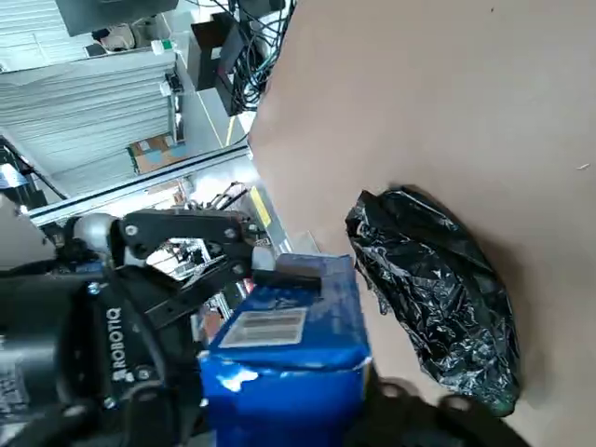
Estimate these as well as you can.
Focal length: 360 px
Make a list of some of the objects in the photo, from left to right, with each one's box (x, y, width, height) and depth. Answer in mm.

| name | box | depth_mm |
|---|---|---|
| black box | [187, 13, 47, 78] | 998 |
| black plastic bag | [345, 187, 175, 229] | 518 |

